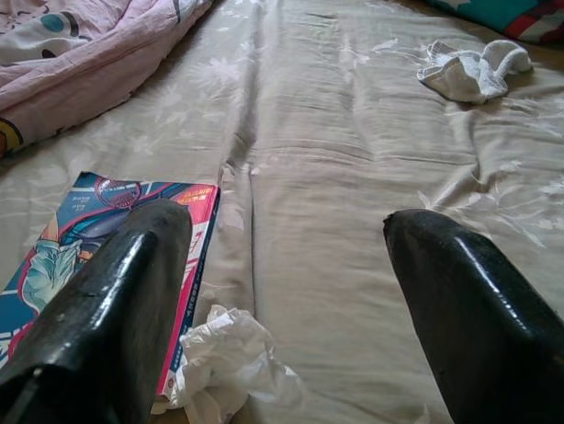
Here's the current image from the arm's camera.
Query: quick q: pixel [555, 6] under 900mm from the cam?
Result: Yes.
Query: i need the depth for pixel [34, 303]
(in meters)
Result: Roughly 0.291m.
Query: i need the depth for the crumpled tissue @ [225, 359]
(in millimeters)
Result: Roughly 235mm.
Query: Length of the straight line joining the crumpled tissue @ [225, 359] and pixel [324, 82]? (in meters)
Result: Roughly 0.468m.
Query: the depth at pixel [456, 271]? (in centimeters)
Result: Roughly 6.9cm.
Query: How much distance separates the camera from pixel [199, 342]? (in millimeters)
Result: Roughly 236mm.
